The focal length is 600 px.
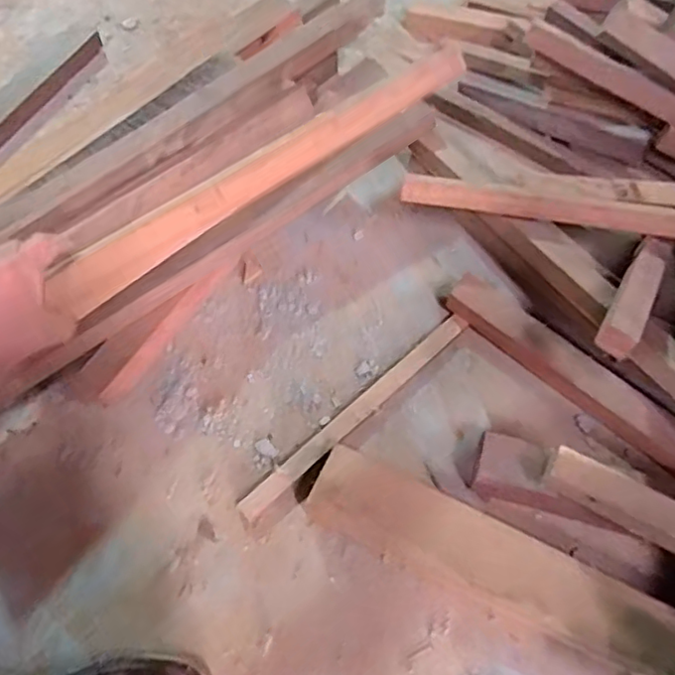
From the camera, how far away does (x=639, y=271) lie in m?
0.71

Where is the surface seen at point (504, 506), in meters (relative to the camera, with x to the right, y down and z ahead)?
(0.187, 0.190, 0.676)

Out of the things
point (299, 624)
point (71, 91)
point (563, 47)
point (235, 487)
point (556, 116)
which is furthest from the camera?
point (71, 91)

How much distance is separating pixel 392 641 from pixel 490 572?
121 millimetres

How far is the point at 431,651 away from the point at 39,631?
396 millimetres

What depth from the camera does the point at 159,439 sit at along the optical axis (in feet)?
2.33

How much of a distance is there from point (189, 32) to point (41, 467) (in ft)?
2.78

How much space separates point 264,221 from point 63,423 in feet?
1.14

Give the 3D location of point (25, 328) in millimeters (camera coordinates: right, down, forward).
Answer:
(-244, -7, 472)

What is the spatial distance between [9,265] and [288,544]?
0.39 m

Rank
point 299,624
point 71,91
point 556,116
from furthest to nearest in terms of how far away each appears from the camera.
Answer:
1. point 71,91
2. point 556,116
3. point 299,624

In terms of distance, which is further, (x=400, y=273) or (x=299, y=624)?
(x=400, y=273)

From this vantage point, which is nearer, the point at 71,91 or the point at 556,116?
the point at 556,116

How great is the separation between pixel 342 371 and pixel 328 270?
0.16 metres

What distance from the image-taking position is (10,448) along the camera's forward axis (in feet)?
2.31

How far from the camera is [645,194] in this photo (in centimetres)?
78.5

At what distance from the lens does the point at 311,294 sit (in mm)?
814

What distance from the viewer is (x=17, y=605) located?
0.62m

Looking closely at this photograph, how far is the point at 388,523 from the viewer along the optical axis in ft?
2.13

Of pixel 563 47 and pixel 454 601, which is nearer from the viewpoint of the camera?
pixel 454 601

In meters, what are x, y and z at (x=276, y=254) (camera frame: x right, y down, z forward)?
(-0.085, -0.116, 0.842)

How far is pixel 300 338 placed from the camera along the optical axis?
78.4cm

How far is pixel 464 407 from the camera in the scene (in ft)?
2.42
